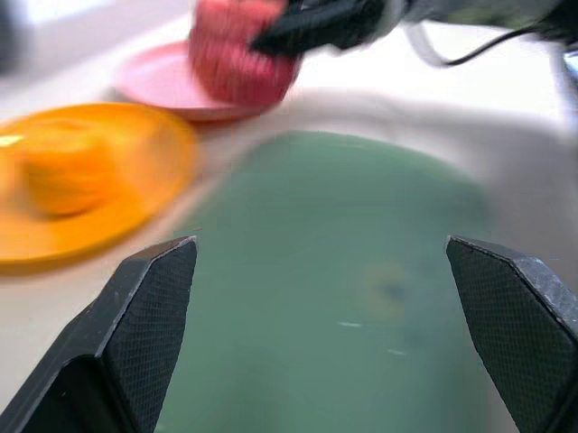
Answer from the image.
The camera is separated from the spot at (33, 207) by 0.266 m.
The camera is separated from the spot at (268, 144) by 0.331 m.
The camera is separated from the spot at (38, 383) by 0.053 m.
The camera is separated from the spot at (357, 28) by 0.238 m.
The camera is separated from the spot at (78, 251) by 0.228 m.
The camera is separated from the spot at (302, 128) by 0.354 m.
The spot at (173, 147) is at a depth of 0.312 m.
